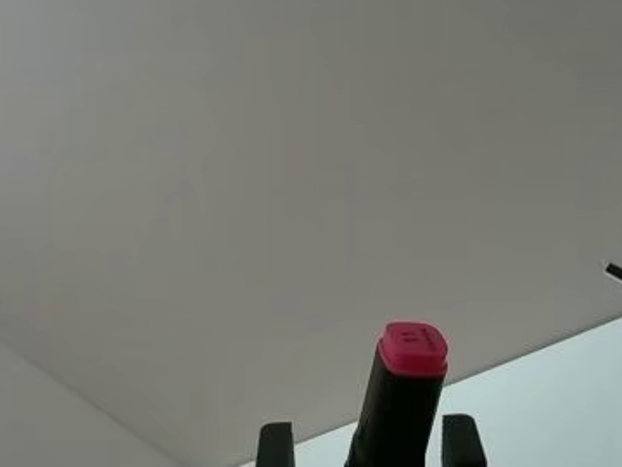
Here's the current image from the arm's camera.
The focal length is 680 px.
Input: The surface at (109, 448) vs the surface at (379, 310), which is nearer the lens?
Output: The surface at (379, 310).
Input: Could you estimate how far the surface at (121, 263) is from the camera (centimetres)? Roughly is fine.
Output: 61 cm.
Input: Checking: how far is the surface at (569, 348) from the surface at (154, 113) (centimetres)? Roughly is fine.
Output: 32 cm.
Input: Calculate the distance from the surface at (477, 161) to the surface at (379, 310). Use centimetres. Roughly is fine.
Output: 17 cm.
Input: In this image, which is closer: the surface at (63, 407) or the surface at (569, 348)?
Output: The surface at (569, 348).
